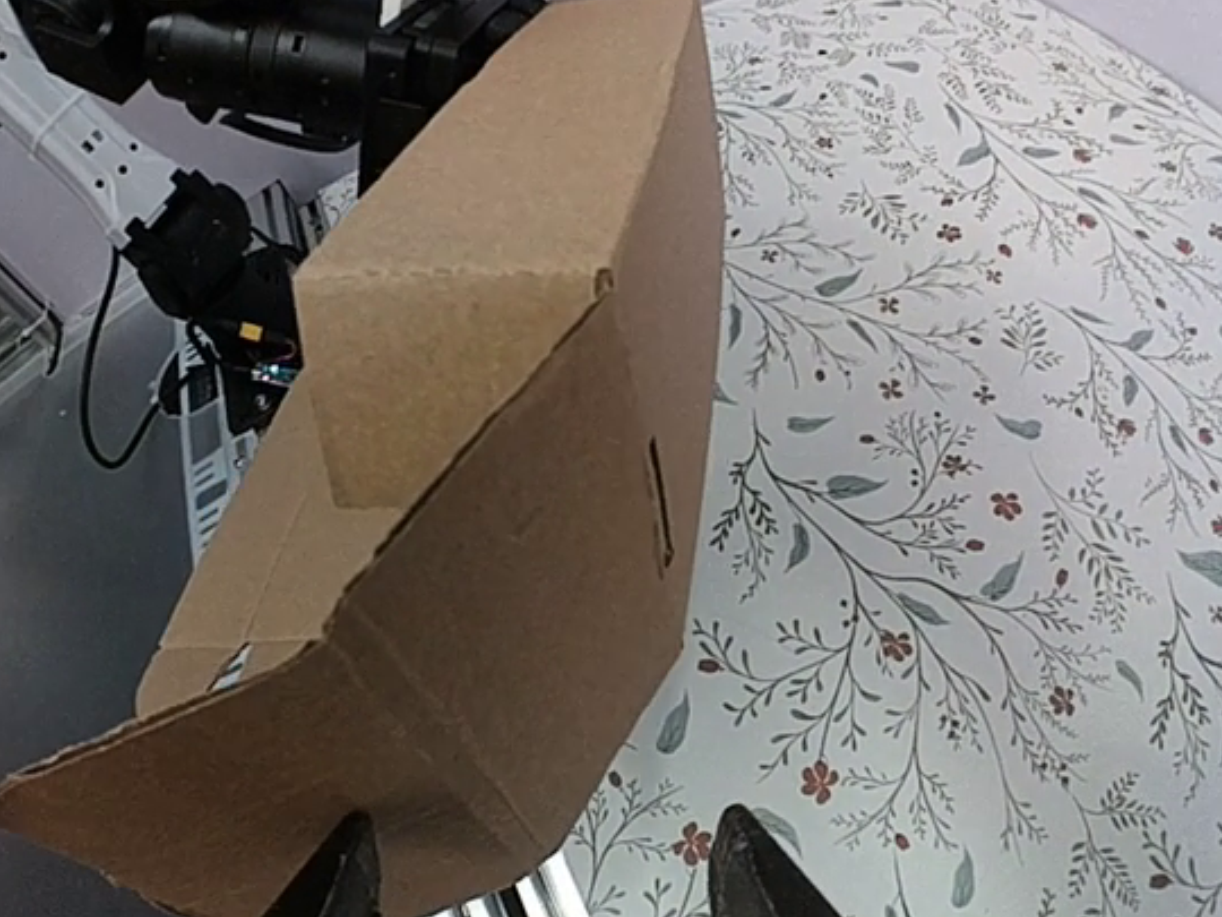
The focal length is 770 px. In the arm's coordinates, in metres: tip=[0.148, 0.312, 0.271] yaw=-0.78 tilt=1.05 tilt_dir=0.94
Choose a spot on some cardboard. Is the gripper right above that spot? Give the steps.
Cardboard: pixel (431, 616)
Going straight down, the gripper lands at: (689, 886)
Error right in the picture ≈ -0.003 m
Error up in the picture ≈ 0.022 m
Picture right, in the arm's axes = (cos(yaw), sin(yaw)) = (cos(-0.78), sin(-0.78)) = (0.711, -0.703)
Picture up, in the arm's axes = (-sin(yaw), cos(yaw)) = (0.703, 0.711)
Move = error right × picture right + error up × picture up = -0.003 × (0.711, -0.703) + 0.022 × (0.703, 0.711) = (0.013, 0.018) m
Target = tip + move = (0.148, 0.312) + (0.013, 0.018) = (0.161, 0.330) m
Distance to move = √(0.013² + 0.018²) = 0.022 m
Lined up (within 0.02 m)? 0.022 ≥ 0.02, so no
